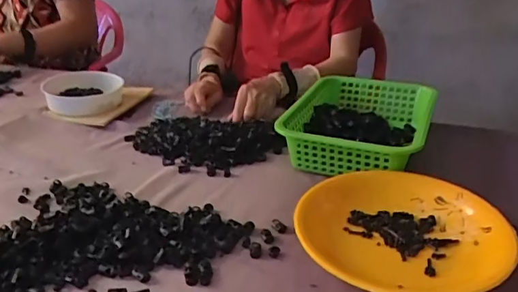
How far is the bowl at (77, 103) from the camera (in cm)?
99.8
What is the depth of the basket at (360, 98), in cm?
80.0
